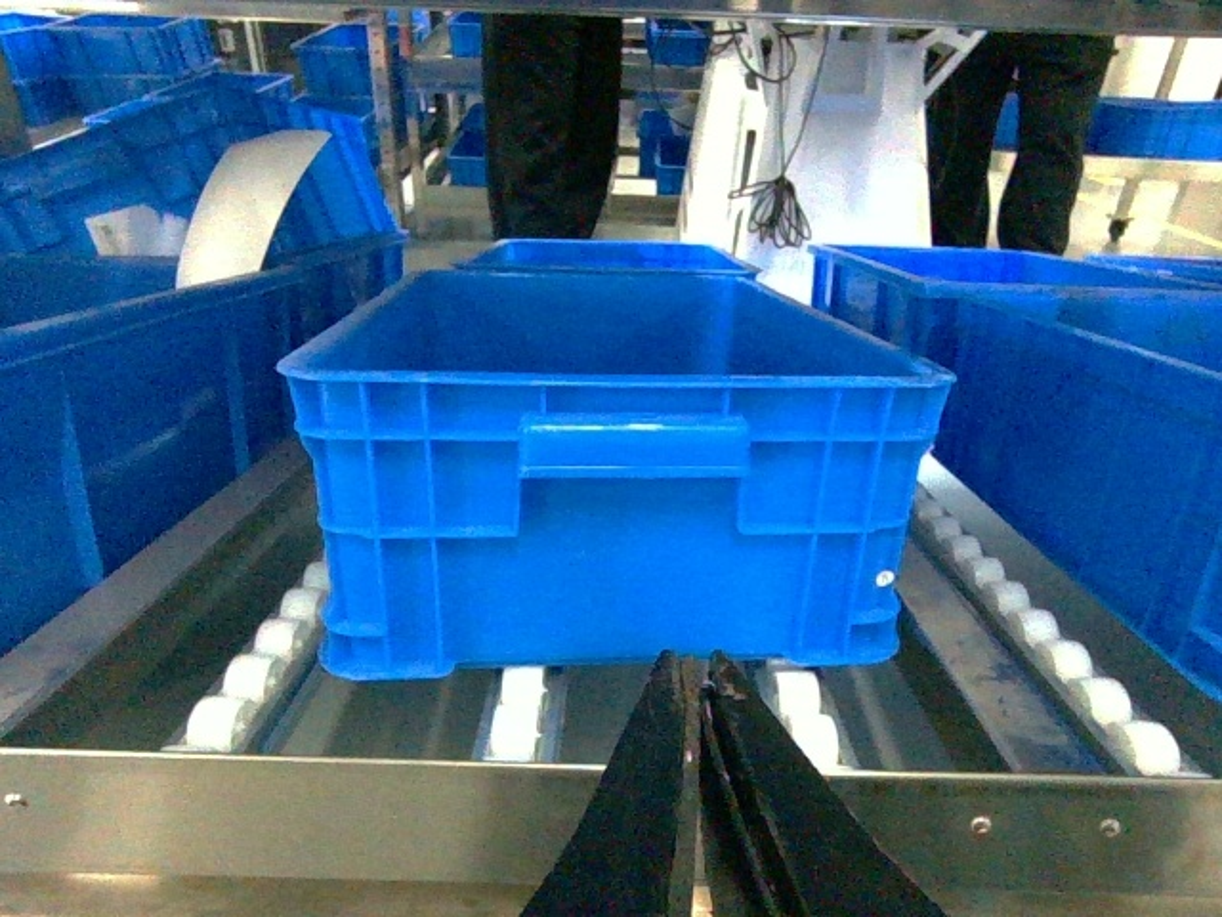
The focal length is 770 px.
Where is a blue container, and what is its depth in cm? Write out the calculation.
Pixel: (575, 467)
Edge pixels: (315, 478), (918, 458)
Apparent size = √((918 − 315)² + (478 − 458)²) = 603 px
Physical size ≈ 29.3 cm
Depth = focal length × physical size ÷ apparent size = 770 × 29.3 ÷ 603 = 37.4 cm
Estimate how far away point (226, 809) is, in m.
0.324
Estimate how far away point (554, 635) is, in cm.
40.5
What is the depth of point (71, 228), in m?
0.772
